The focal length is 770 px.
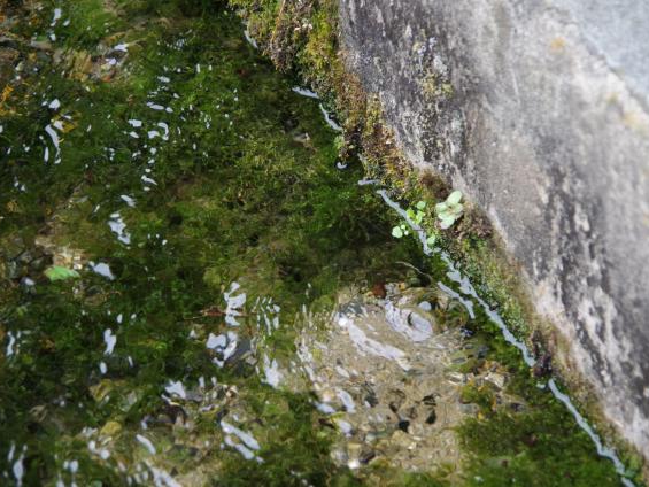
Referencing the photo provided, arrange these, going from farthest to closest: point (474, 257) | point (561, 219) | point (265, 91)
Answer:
point (265, 91)
point (474, 257)
point (561, 219)

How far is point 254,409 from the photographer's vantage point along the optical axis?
9.05 feet

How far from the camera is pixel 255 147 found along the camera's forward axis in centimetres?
362

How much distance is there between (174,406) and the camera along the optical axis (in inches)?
109

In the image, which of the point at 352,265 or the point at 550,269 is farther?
the point at 352,265

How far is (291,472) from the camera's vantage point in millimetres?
2589

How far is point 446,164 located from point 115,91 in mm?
1783

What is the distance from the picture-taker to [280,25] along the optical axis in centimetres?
381

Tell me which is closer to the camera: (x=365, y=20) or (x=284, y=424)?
(x=284, y=424)

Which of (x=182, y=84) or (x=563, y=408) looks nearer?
(x=563, y=408)

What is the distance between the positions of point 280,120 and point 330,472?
71.6 inches

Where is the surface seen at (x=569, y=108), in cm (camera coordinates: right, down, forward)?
(72, -40, 227)

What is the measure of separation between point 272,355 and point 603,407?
1.18 meters

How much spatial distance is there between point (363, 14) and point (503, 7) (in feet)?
3.20

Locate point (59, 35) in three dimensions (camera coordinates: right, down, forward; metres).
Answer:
(-1.43, -1.13, 4.18)

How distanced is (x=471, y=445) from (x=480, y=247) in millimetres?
773

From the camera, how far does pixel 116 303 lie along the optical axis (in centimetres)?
305

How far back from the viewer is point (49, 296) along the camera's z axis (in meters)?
3.07

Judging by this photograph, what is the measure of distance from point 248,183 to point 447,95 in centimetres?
103

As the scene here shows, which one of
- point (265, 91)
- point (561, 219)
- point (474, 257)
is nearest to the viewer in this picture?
point (561, 219)

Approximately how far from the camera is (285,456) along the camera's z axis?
8.64 ft

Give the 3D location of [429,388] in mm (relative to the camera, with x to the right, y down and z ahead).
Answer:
(377, 524, 2780)

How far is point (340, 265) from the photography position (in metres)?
3.18
